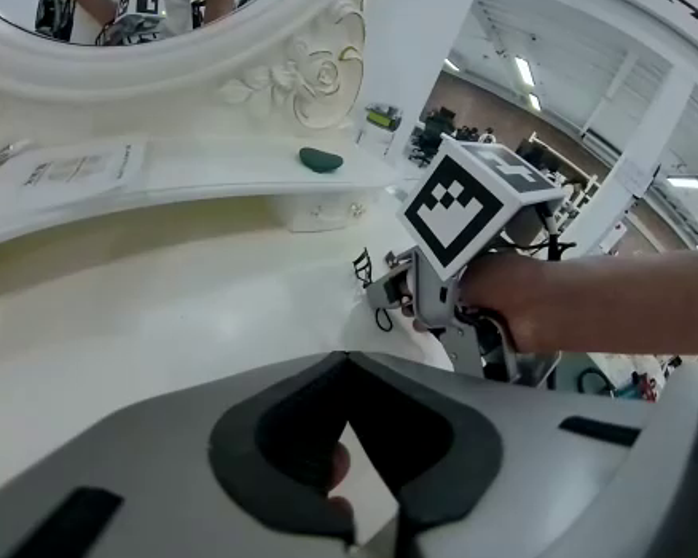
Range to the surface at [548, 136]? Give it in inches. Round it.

Maybe 134 in.

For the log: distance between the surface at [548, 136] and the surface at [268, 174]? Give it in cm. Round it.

approx 575 cm

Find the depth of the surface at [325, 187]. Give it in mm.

Roughly 257 mm from the viewpoint.

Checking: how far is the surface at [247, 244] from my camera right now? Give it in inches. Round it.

Maybe 11 in.

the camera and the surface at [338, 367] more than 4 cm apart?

Yes.

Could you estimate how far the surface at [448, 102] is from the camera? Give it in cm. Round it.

The camera is 386 cm from the surface at [448, 102].

